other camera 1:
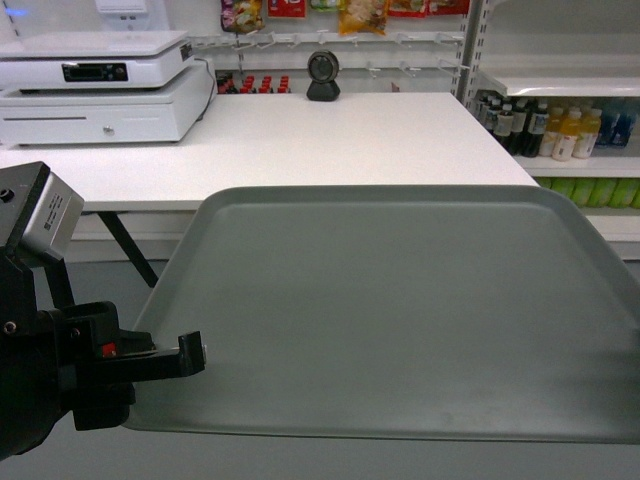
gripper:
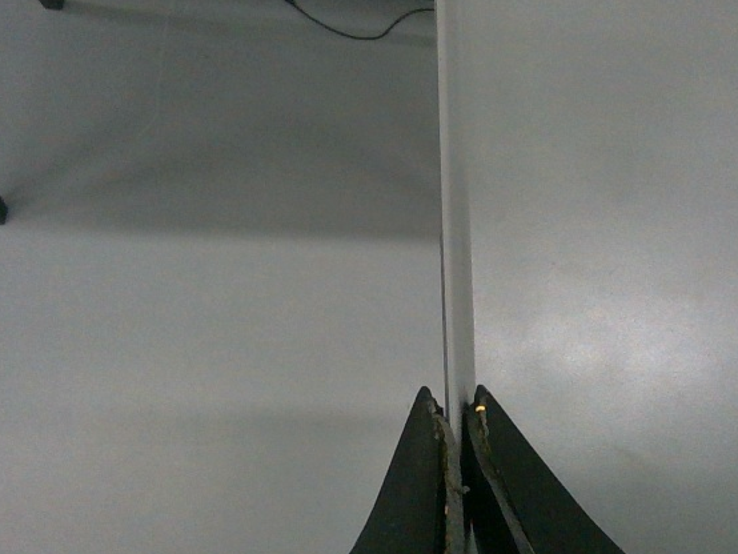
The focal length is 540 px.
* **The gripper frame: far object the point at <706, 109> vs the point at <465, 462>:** point at <706, 109>
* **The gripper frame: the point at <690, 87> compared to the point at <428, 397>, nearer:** point at <428, 397>
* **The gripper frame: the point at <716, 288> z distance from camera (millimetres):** 118
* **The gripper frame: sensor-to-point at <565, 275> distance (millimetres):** 114
